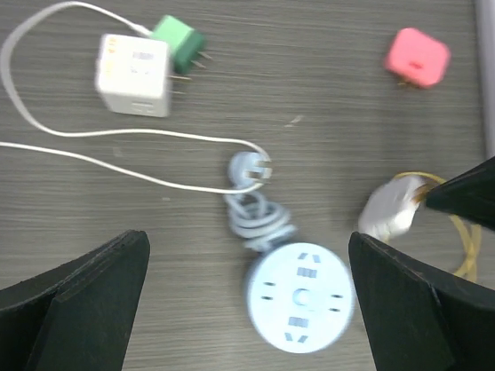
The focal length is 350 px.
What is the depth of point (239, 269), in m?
0.343
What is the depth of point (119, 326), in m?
0.118
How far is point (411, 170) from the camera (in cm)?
39.2
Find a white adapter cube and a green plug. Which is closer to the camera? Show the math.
White adapter cube: at (133, 83), depth ≈ 30.0 cm
Green plug: at (187, 43), depth ≈ 34.5 cm
Comparison: 30.0 < 34.5
Answer: white adapter cube
